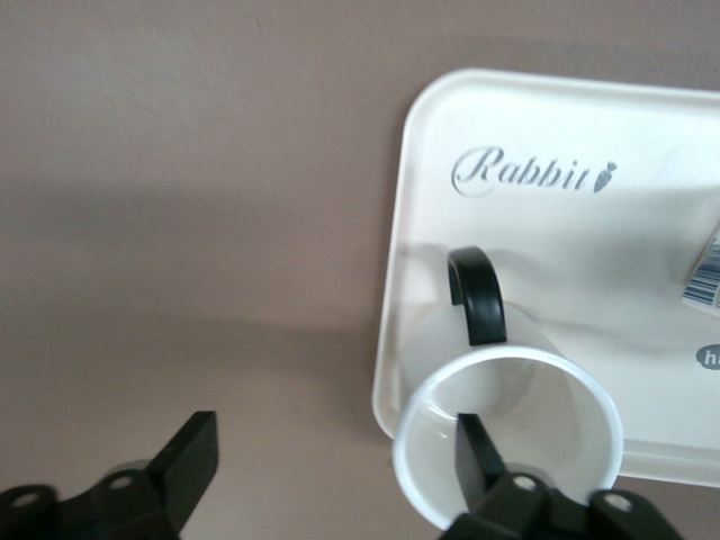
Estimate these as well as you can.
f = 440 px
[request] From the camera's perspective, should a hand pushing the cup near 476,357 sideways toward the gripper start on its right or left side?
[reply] right
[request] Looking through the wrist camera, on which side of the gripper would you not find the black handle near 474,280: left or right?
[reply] left
